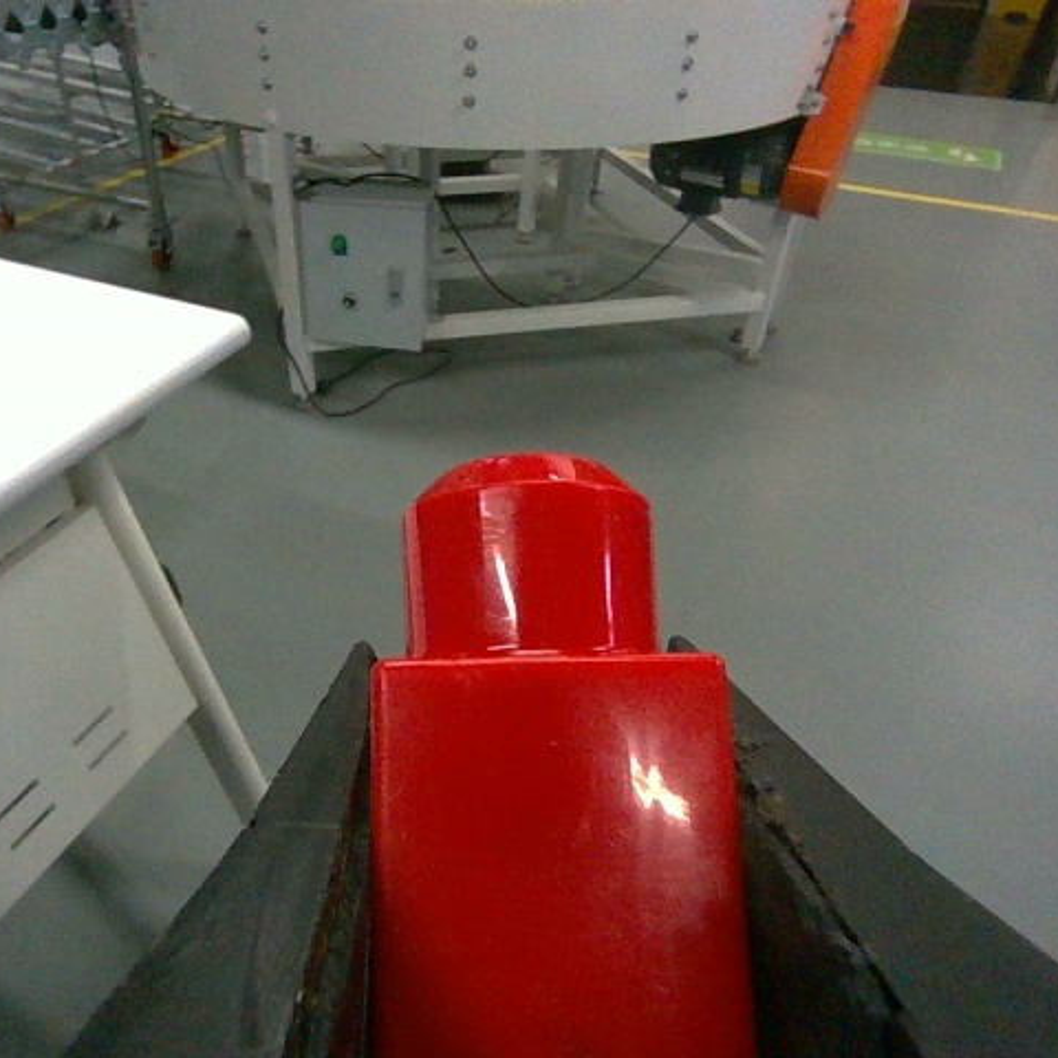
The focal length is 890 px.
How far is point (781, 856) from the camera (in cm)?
7.0
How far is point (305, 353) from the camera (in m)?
1.935
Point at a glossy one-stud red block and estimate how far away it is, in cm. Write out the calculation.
Position in the image: (563, 913)
Opposite edges: (373, 757), (732, 757)
Size in the image = 732 - 373 = 359 px
Real size ≈ 3.1 cm
Distance from the camera = focal length × real size / size in the image = 890 × 3.1 / 359 = 7.7 cm
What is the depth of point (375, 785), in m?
0.075
